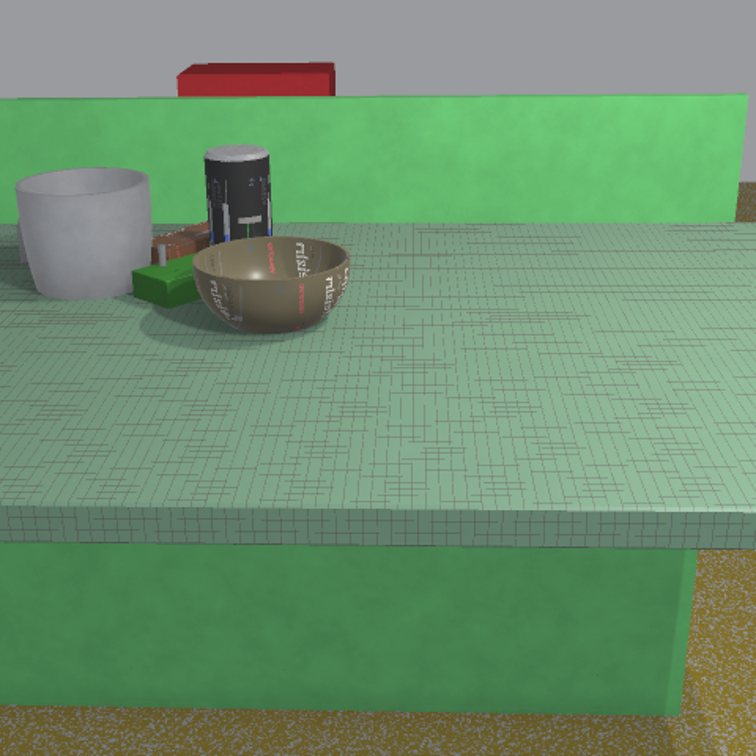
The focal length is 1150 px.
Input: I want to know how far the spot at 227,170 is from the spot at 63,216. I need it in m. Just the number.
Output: 0.170
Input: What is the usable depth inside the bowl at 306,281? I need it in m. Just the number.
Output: 0.056
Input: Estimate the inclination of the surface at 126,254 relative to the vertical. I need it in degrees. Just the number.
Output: 6
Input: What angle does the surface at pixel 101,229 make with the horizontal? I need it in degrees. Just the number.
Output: 88
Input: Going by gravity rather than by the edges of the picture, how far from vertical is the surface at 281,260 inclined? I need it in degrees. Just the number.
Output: 14
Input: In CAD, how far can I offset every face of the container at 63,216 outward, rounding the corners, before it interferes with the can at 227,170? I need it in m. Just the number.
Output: 0.059
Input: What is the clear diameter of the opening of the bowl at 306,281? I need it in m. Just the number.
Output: 0.135
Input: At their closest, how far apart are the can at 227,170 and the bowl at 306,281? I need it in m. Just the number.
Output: 0.072
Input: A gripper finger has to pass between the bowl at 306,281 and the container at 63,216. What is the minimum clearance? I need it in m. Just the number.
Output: 0.090
